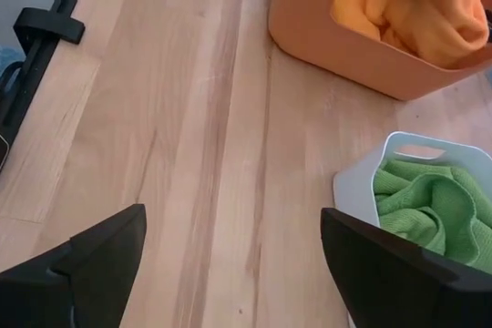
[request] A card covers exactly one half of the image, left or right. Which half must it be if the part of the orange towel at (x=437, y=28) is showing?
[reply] left
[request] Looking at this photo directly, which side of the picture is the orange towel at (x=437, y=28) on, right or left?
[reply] right
